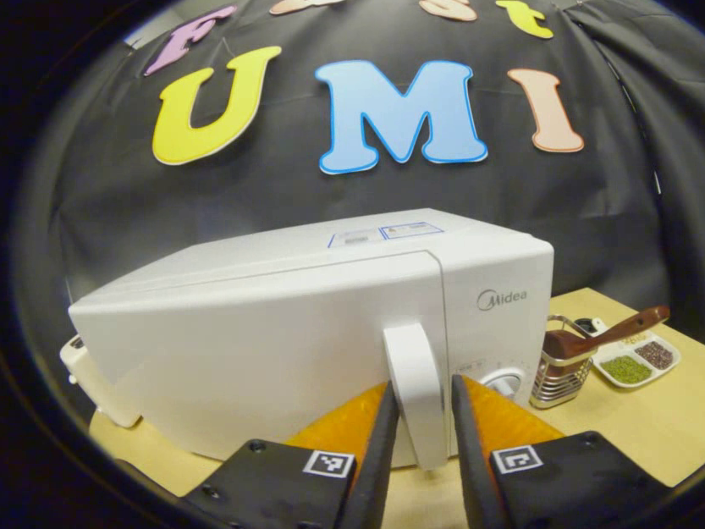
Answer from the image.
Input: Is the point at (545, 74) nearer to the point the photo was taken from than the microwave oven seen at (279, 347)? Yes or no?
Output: No
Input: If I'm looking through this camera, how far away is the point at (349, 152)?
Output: Around 50.4 cm
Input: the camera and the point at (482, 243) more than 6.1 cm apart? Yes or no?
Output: Yes
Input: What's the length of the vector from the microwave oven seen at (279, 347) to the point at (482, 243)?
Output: Around 13.6 cm
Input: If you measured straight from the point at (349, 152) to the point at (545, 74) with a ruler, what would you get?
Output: Around 63.7 cm
